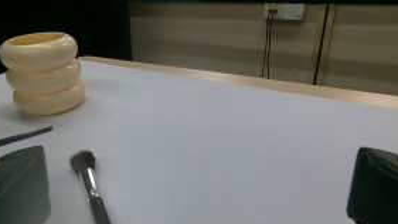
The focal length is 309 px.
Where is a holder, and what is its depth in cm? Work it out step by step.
Pixel: (40, 73)
Edge pixels: (7, 79), (79, 68)
Size in the image = √((79 - 7)² + (79 - 68)²) = 73 px
True size ≈ 9.7 cm
Depth = focal length × true size / size in the image = 309 × 9.7 / 73 = 41.1 cm
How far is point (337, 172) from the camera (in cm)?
28.4
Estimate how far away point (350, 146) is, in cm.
32.0
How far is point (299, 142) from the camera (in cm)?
33.3
